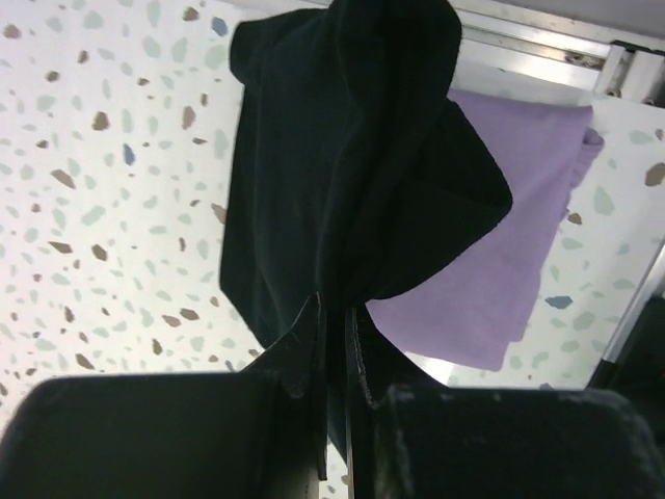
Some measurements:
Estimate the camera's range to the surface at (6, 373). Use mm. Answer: 488 millimetres.
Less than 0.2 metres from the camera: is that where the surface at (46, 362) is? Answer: No.
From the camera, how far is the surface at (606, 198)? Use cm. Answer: 32.5 centimetres.
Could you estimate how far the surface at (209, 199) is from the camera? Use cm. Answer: 38.2 centimetres.
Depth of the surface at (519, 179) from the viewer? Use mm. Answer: 309 millimetres.
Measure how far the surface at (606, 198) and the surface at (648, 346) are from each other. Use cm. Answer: 13.5 centimetres.
